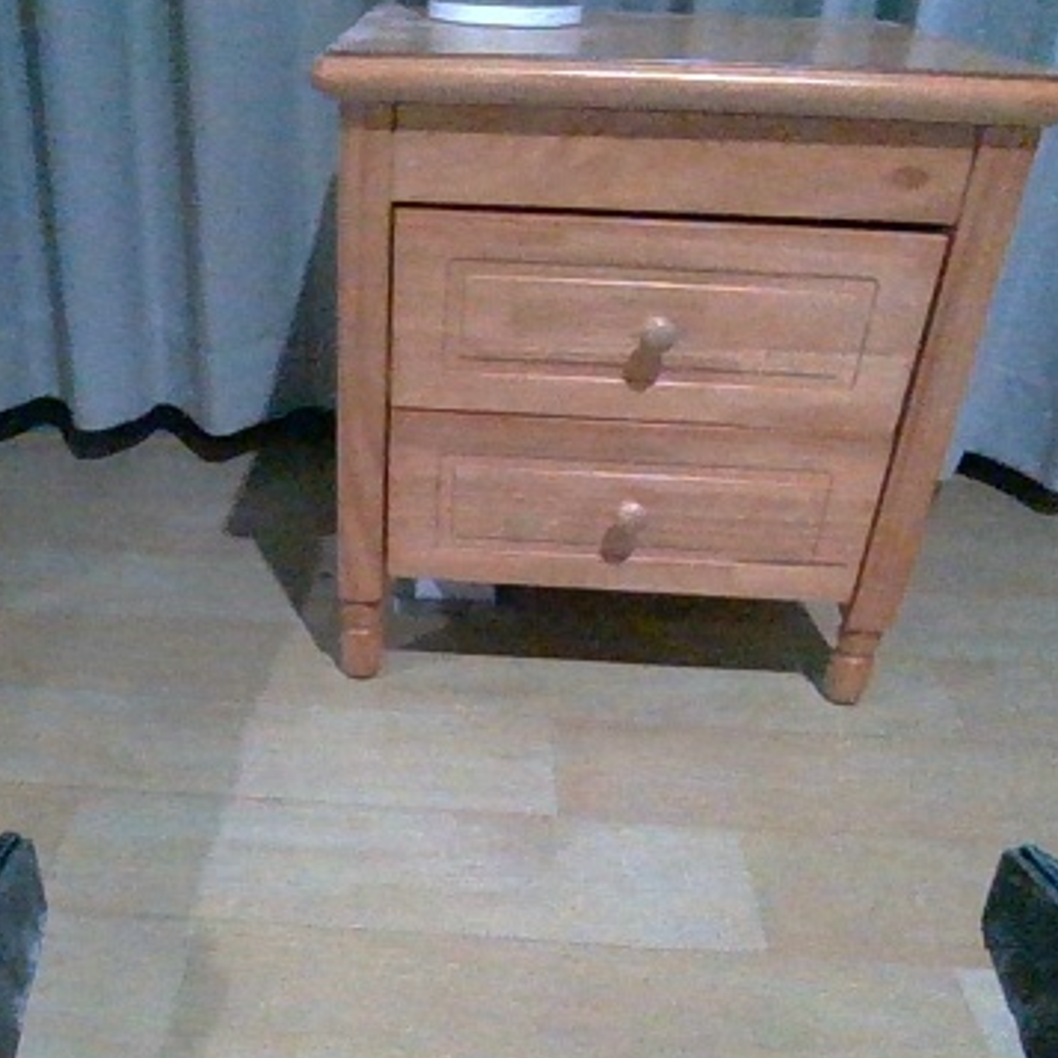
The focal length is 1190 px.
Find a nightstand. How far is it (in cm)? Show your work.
Location: (674, 259)
Opposite edges: (340, 336), (968, 368)
Size in pixels = √((968 − 340)² + (368 − 336)²) = 629 px
True size ≈ 43.3 cm
Depth = focal length × true size ÷ size in pixels = 1190 × 43.3 ÷ 629 = 81.9 cm
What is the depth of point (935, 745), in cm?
96.0
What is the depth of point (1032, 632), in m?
1.114
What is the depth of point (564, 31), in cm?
84.6
